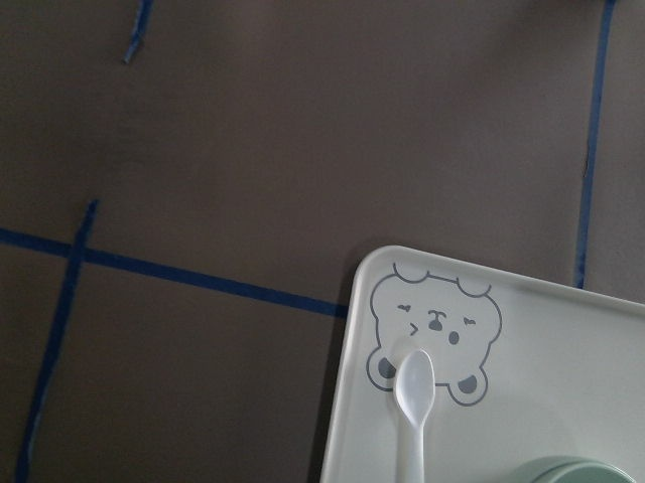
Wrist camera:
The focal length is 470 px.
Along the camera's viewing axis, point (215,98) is 0.371 m out.
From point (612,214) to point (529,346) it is 0.147 m.
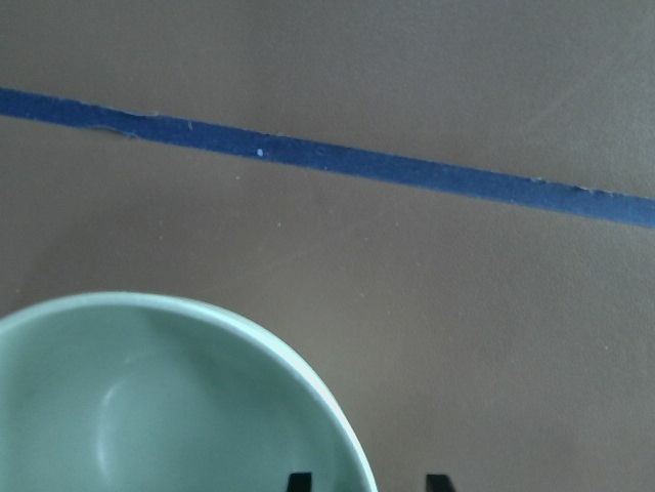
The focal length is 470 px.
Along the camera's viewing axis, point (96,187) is 0.175 m out.
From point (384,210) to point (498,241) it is 0.043 m.
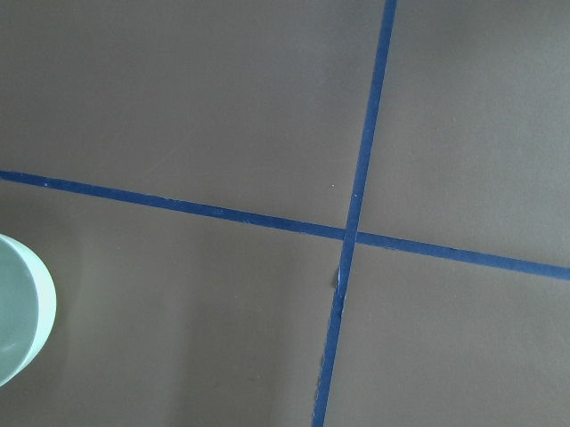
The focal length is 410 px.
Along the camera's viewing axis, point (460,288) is 0.353 m out.
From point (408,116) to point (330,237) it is 0.127 m.
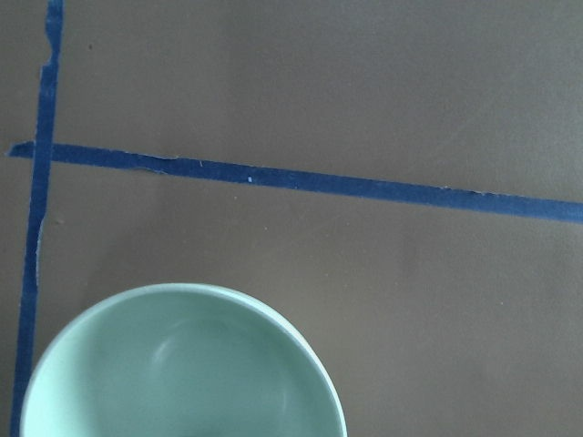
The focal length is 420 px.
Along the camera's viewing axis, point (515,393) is 0.221 m out.
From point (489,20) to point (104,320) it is 0.235 m.
